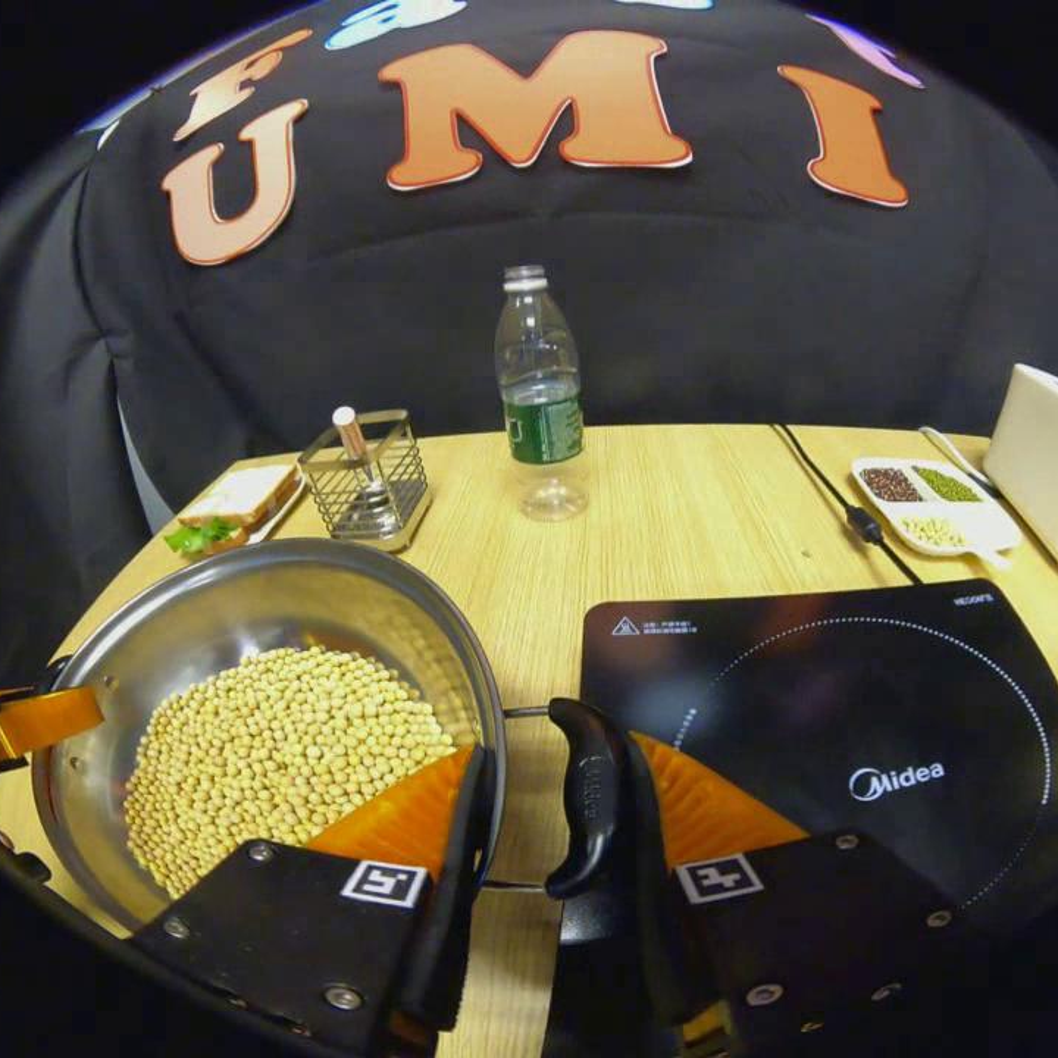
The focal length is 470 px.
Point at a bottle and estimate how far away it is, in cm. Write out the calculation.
Pixel: (538, 369)
Edges: (501, 395), (579, 389)
Span in pixels = √((579 - 501)² + (395 - 389)²) = 78 px
True span ≈ 5.7 cm
Depth = focal length × true span / span in pixels = 470 × 5.7 / 78 = 34.3 cm
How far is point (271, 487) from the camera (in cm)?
42.0
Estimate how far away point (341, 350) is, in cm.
55.1
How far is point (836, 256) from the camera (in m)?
0.395
